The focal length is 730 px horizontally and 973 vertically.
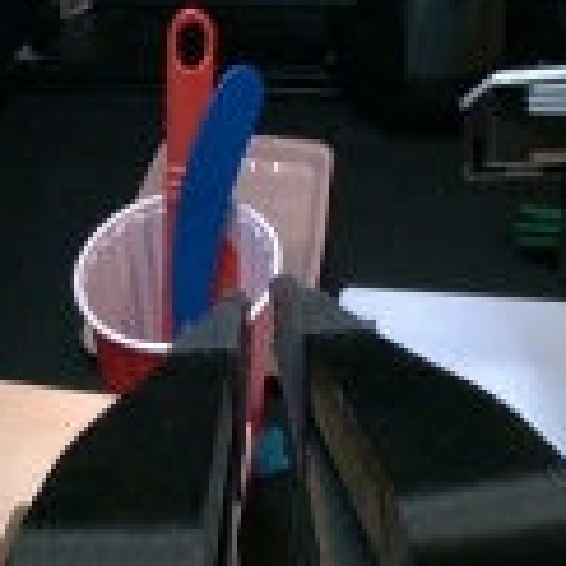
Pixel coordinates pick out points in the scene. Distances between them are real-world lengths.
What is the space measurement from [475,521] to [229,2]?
2.414ft

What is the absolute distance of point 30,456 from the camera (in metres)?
0.265

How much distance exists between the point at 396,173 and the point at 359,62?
0.126 m

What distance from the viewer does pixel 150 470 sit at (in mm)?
83

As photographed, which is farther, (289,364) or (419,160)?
(419,160)

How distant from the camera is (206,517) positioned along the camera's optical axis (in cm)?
7.6

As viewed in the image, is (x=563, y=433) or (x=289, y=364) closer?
(x=289, y=364)

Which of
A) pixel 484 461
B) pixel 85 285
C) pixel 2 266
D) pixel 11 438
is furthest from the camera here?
pixel 2 266

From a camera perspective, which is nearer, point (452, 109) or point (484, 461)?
point (484, 461)

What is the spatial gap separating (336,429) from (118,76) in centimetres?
60.8

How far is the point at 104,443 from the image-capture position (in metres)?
0.088

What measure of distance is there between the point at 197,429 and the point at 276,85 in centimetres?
57.3

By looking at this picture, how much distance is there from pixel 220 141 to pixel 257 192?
159 millimetres

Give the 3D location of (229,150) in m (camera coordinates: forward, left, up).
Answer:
(0.380, 0.028, 0.053)

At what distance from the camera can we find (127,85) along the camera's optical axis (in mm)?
664

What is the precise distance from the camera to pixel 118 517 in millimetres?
76

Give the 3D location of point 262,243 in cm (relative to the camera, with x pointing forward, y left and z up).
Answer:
(37.0, 1.1, 1.6)

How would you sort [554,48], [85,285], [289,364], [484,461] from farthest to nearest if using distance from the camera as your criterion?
[554,48]
[85,285]
[289,364]
[484,461]

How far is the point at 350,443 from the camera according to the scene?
0.095 metres

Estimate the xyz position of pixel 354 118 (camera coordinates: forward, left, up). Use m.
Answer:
(0.602, -0.059, 0.103)

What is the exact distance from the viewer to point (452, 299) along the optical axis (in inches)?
17.99

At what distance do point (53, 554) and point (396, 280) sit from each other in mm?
411

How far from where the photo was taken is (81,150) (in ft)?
1.952
